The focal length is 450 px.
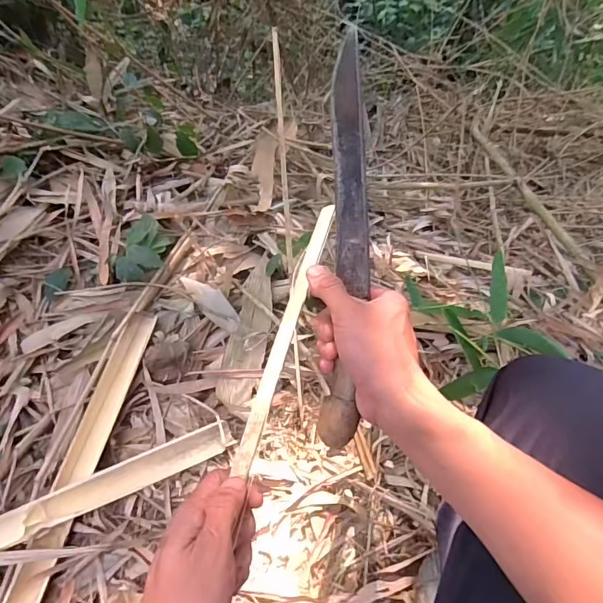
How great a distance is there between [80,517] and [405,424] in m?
0.573

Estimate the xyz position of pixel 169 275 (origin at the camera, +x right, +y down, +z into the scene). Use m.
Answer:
(-0.249, -0.050, 0.844)

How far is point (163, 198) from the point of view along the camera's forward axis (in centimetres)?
98.3

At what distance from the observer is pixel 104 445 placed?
2.341 ft

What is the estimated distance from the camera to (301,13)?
240.8 centimetres

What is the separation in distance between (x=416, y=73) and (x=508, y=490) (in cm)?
269.9

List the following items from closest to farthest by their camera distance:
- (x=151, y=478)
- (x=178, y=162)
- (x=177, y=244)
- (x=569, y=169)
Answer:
(x=151, y=478) < (x=177, y=244) < (x=178, y=162) < (x=569, y=169)

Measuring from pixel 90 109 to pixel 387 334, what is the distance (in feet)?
3.907

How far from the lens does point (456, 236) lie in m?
1.521

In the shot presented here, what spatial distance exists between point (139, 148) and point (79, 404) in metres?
0.618

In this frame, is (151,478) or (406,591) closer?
(406,591)

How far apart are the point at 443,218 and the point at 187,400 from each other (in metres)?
1.088

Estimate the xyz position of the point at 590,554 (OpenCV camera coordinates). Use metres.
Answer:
(0.170, 0.149, 0.263)

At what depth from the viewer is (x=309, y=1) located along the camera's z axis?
96.99 inches

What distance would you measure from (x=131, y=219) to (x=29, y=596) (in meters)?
0.635

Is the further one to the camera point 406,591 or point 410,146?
point 410,146

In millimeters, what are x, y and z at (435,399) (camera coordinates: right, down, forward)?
(92, 67, 309)

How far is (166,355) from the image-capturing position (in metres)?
0.760

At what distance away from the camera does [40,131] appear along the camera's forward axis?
3.325 ft

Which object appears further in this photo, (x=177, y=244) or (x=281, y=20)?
(x=281, y=20)

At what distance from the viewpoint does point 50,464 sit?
686mm

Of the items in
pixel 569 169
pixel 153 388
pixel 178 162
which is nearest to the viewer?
pixel 153 388

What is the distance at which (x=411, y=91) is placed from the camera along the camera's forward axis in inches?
98.48
